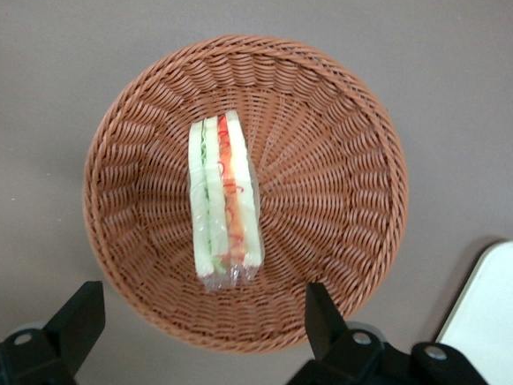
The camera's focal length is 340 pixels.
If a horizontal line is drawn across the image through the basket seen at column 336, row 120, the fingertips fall below it.
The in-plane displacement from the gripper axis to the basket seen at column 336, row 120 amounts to 113 mm to the right and 79 mm up.
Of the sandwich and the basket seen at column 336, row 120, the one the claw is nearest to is the sandwich.
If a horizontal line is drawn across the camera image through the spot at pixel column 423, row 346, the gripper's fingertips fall above it.
